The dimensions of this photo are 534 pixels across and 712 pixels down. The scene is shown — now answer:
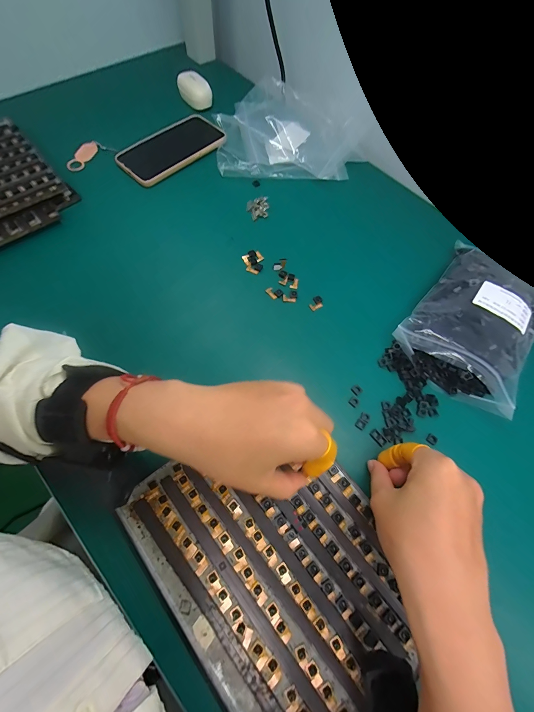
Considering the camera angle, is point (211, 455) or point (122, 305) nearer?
point (211, 455)

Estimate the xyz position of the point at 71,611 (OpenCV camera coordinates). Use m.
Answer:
(-0.120, 0.157, 0.181)

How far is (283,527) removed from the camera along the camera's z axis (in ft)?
0.85

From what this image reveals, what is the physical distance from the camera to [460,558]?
0.571 ft

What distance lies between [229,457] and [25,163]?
1.588ft

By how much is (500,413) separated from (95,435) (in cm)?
36.7

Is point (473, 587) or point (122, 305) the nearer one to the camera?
point (473, 587)

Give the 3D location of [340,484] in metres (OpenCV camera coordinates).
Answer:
(0.069, 0.121, 0.277)

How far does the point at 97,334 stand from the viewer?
1.704ft

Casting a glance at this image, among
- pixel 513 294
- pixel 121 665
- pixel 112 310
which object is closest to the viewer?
pixel 121 665

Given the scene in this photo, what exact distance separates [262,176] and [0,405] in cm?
42.1

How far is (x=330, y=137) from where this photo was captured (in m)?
0.46

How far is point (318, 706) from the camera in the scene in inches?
8.51

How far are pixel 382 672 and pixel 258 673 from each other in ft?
0.30

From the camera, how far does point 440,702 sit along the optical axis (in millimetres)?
144

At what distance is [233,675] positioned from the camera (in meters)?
0.22

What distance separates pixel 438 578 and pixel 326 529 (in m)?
0.11

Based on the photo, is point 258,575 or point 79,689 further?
point 258,575

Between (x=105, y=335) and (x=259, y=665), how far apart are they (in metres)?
0.50

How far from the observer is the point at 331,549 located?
0.26 m

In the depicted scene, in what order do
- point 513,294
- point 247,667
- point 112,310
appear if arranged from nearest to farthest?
point 247,667, point 513,294, point 112,310

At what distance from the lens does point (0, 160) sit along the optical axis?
38.6 cm

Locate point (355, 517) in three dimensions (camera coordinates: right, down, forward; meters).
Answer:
(0.080, 0.146, 0.267)
